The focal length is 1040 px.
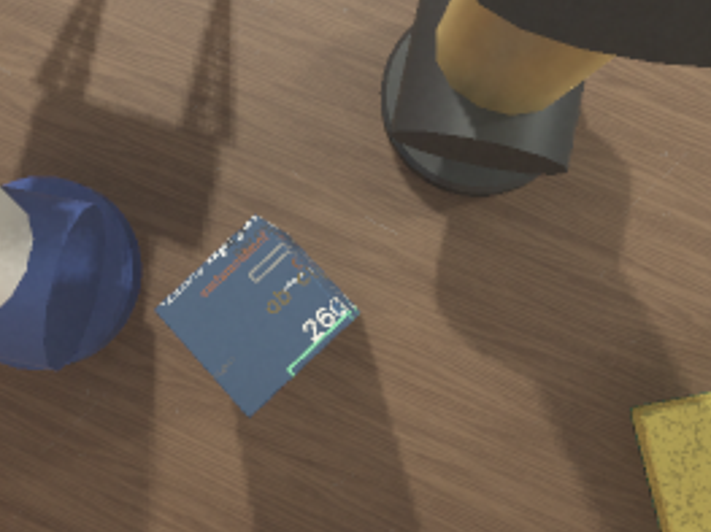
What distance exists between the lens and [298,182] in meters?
0.736

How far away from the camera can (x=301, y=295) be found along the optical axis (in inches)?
20.98

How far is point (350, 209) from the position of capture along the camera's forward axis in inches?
28.92

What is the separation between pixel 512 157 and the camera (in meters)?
0.585

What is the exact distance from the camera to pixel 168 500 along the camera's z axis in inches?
28.88
